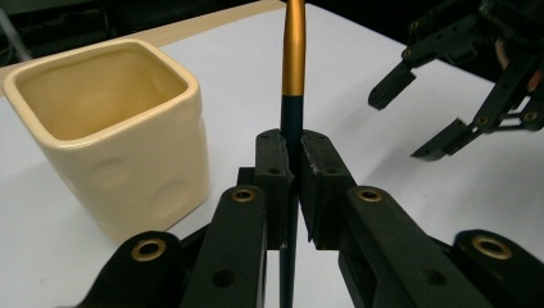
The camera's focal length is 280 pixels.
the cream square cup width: 8.2 centimeters
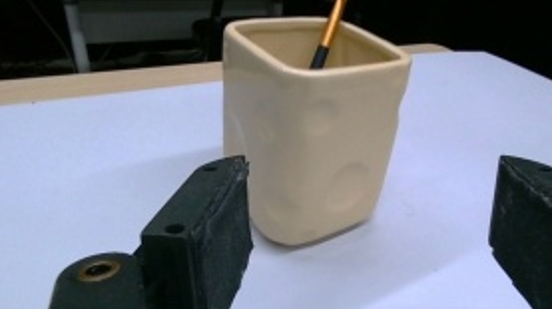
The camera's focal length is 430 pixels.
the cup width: 9.8 centimeters
